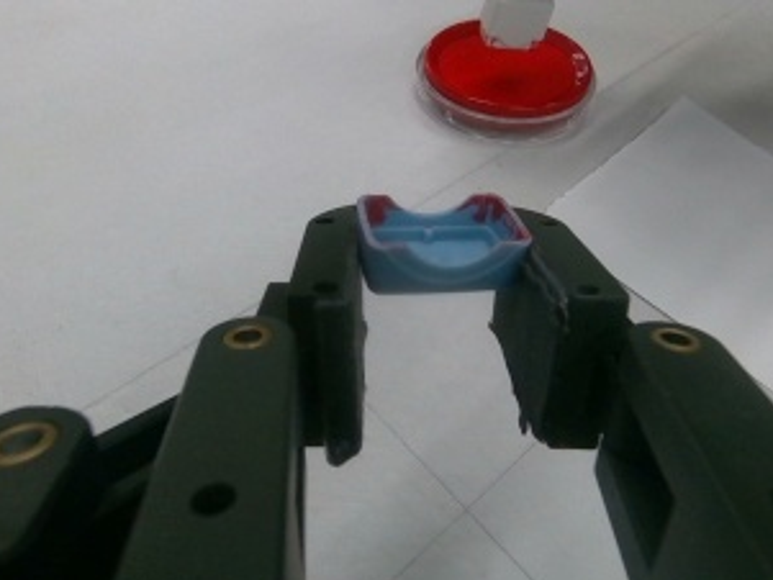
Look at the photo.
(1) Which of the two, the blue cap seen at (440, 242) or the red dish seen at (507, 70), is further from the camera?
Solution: red dish
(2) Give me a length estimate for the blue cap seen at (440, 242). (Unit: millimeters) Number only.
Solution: 31
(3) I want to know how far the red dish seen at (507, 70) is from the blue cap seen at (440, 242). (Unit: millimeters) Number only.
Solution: 174
